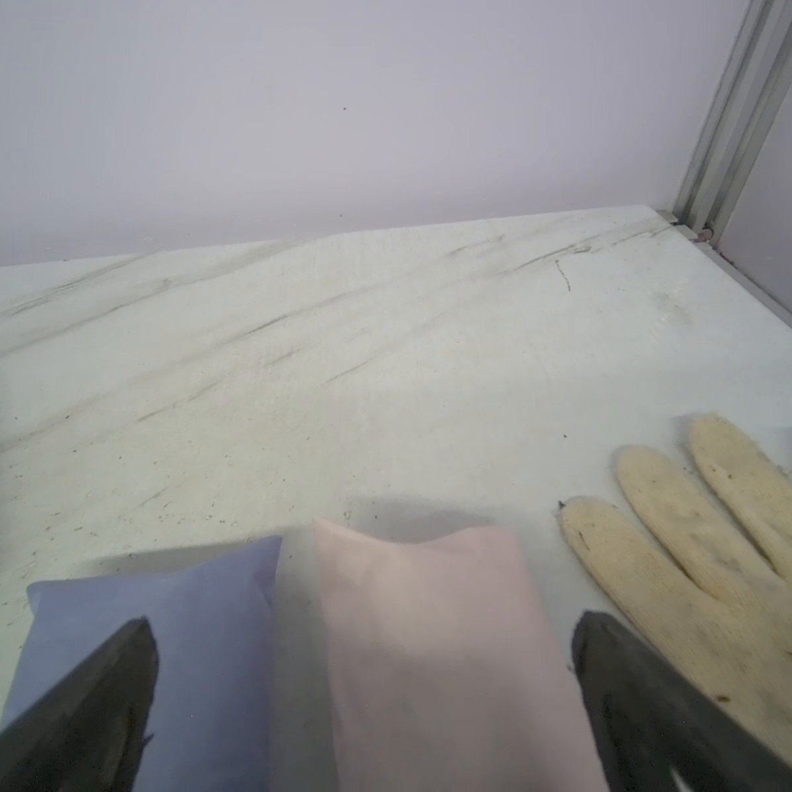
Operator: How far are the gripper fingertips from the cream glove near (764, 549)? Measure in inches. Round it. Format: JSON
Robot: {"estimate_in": 6}
